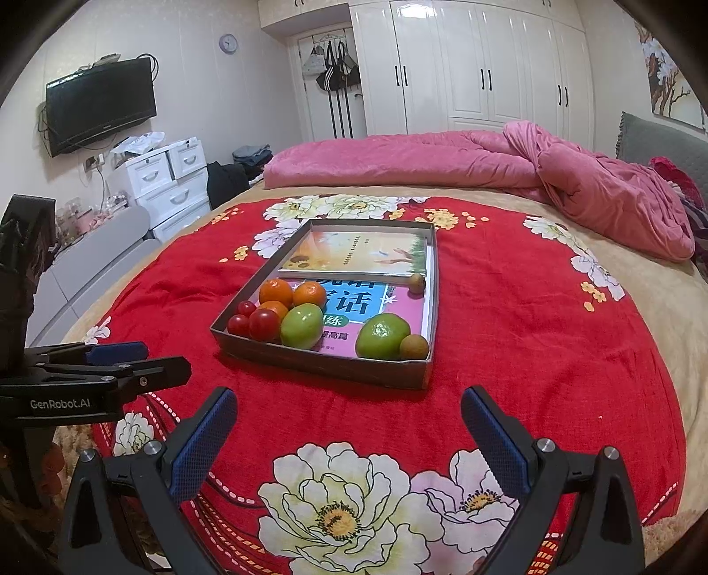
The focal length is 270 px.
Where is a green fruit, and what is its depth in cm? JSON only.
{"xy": [382, 334], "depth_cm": 23.0}
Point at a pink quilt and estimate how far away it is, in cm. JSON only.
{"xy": [482, 160], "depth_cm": 64.8}
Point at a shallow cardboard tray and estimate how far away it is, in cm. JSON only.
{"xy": [389, 374], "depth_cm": 21.9}
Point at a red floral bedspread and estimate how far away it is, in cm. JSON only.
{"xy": [330, 476], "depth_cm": 17.4}
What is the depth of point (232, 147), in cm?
197.8
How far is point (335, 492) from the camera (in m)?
0.16
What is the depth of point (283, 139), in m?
2.68
